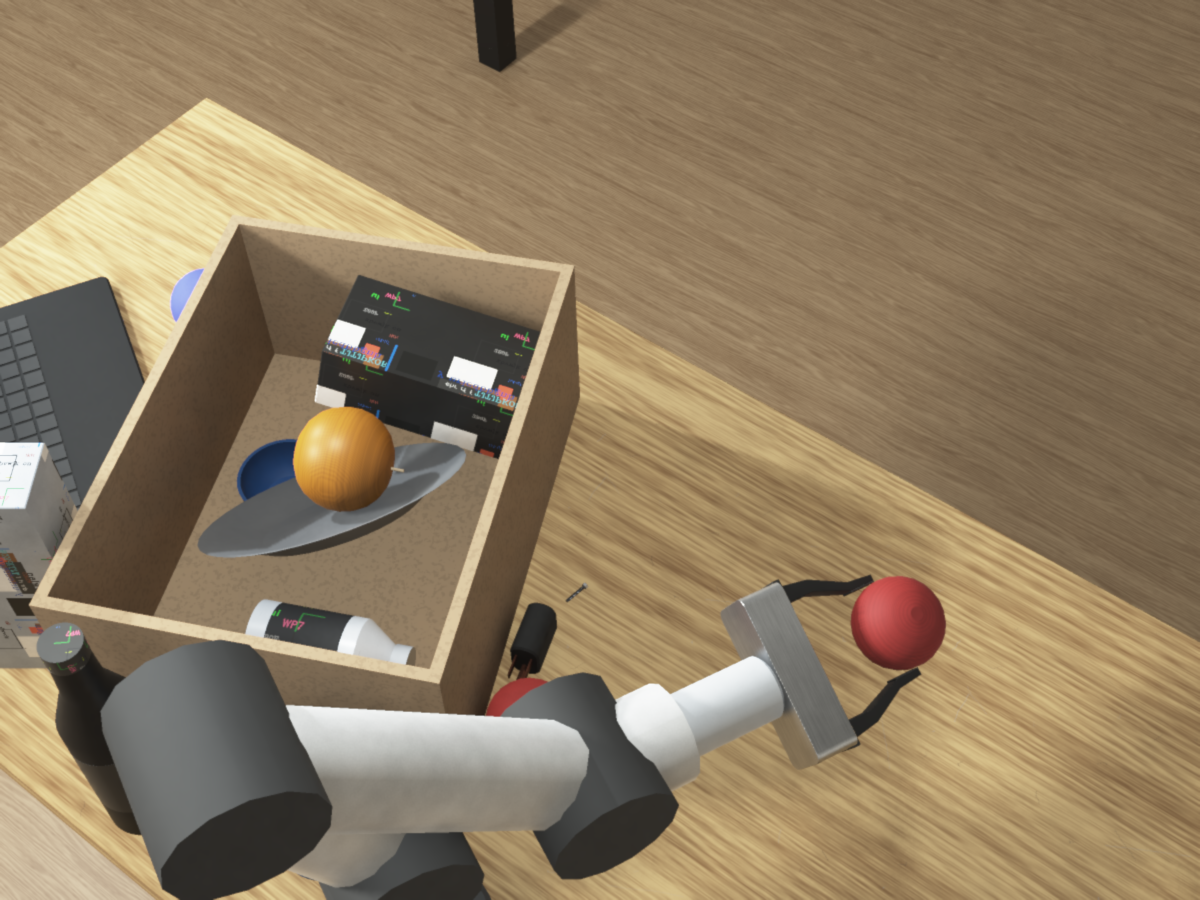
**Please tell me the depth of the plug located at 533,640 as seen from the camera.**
The distance from the camera to the plug located at 533,640 comes out to 1.23 m.

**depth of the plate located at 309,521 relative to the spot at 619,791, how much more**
From the camera, the plate located at 309,521 is more distant than the spot at 619,791 by 0.28 m.

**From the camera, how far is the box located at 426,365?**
The camera sees the box located at 426,365 at a depth of 1.26 m.

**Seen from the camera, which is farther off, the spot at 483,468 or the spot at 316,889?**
In this photo, of the spot at 483,468 and the spot at 316,889, the more distant one is the spot at 483,468.

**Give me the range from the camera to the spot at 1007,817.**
The z-distance from the camera to the spot at 1007,817 is 1.17 m.

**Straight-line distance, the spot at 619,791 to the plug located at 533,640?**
The actual distance between the spot at 619,791 and the plug located at 533,640 is close to 0.27 m.

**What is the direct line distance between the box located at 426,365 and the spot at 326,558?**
As the crow flies, the box located at 426,365 to the spot at 326,558 is 0.19 m.

